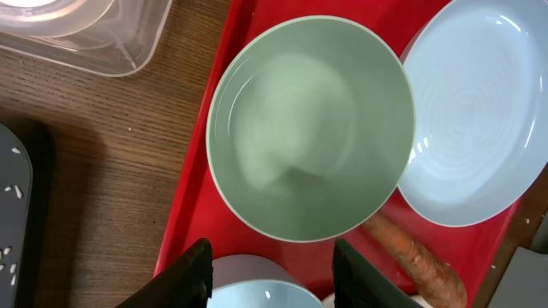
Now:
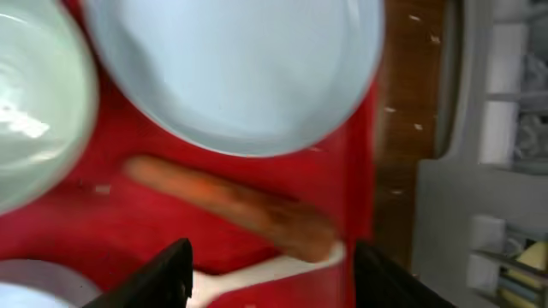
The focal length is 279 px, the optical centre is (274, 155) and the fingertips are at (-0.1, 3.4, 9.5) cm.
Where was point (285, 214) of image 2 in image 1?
[442, 272]
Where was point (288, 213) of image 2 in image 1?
[444, 272]
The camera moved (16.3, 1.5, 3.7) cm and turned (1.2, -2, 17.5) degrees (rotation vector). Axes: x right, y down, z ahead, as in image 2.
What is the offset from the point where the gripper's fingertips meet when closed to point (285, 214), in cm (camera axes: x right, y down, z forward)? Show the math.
Same point in image 1: (442, 272)
Lens distortion: small
With the camera's turn undone = (442, 272) rotated by (-1.2, 2, -17.5) degrees = (486, 222)
Shift in x = 486 - 285 = 201 px
Pixels from centre = 486 - 274 = 212 px
Depth = (focal length * move right - pixels from centre * move ahead) / shift = (279 * 16.3 - 212 * 3.7) / 201 = (4547.7 - 784.4) / 201 = 3763.3 / 201 = 18.7 cm
Right of the camera = (x - centre x) * depth / focal length = (285 - 274) * 18.7 / 279 = 0.7 cm
Down from the camera = (y - centre y) * depth / focal length = (214 - 155) * 18.7 / 279 = 4.0 cm
Offset = (right, down, depth) - fingertips = (0.7, 4.0, 18.7) - (-0.1, 3.4, 9.5) = (0.8, 0.6, 9.2) cm
Between the fingers? no
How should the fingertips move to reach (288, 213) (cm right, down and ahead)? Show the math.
Same point in image 1: (444, 272)
Lens distortion: small
With the camera's turn undone = (444, 272) rotated by (-1.2, 2, -17.5) degrees = (488, 222)
Shift in x = 488 - 288 = 200 px
Pixels from centre = 488 - 274 = 214 px
Depth = (focal length * move right - pixels from centre * move ahead) / shift = (279 * 16.3 - 214 * 3.7) / 200 = (4547.7 - 791.8) / 200 = 3755.9 / 200 = 18.8 cm
Right of the camera = (x - centre x) * depth / focal length = (288 - 274) * 18.8 / 279 = 0.9 cm
Down from the camera = (y - centre y) * depth / focal length = (213 - 155) * 18.8 / 279 = 3.9 cm
Offset = (right, down, depth) - fingertips = (0.9, 3.9, 18.8) - (-0.1, 3.4, 9.5) = (1.0, 0.5, 9.3) cm
Between the fingers? no
